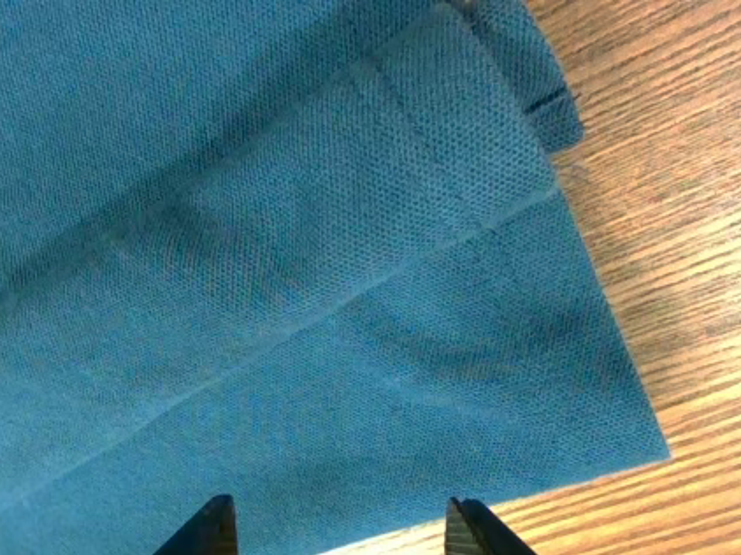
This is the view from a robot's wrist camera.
**Question:** Find the gripper-frame vertical offset from the pointing axis to the teal cloth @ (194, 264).
**Answer:** 25 mm up

**Question:** How far away does the teal cloth sit from the point where this was shot?
**Answer:** 138 mm

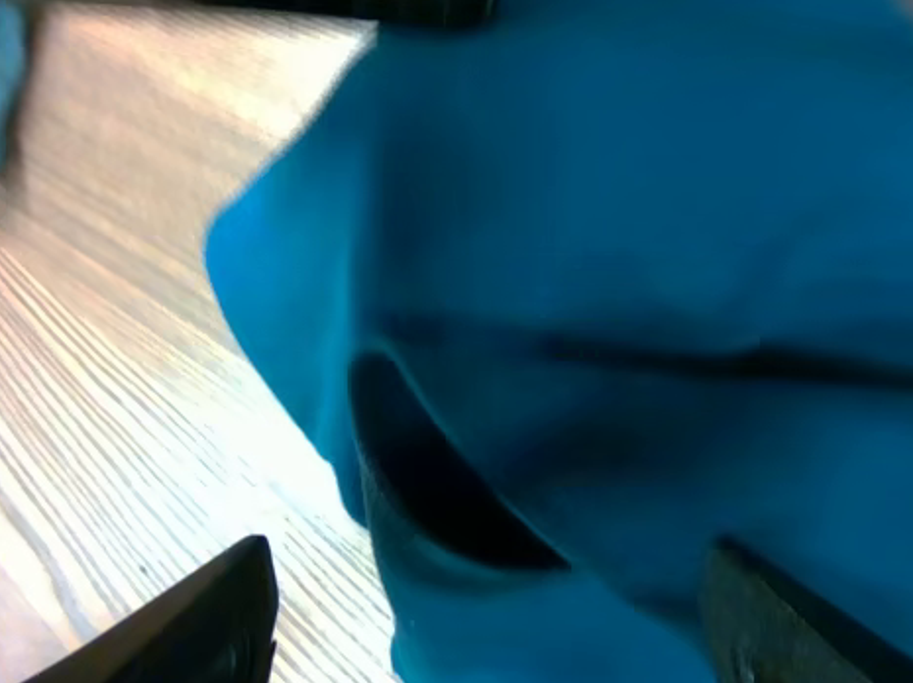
**Question:** Find the gripper-frame vertical offset from the pointing axis to the teal cloth @ (676, 287).
**Answer:** 12 mm up

**Question:** How far away does the teal cloth @ (676, 287) sit from the point where this was shot?
**Answer:** 172 mm

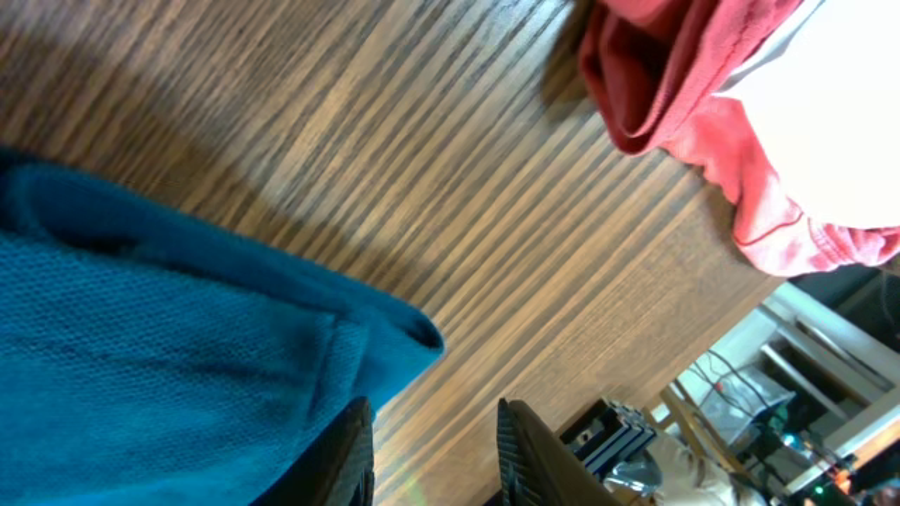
**Question:** Find the gripper-frame vertical offset from the pointing axis to the teal cloth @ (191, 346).
**Answer:** 8 mm up

**Question:** How far away does the teal cloth sit from the point where this was shot?
**Answer:** 103 mm

